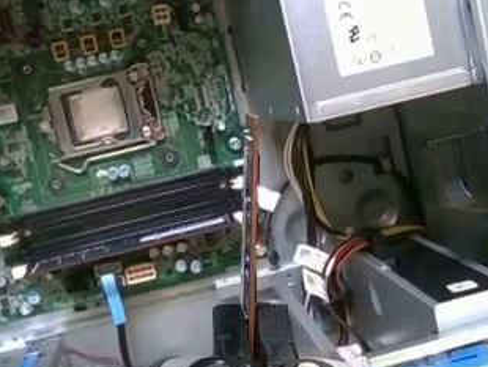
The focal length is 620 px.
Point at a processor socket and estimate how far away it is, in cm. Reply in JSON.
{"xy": [103, 115], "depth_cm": 39.4}
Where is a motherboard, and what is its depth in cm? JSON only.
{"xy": [36, 111], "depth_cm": 39.6}
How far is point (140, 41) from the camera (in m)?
0.397
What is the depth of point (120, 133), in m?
0.396
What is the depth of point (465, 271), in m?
0.307
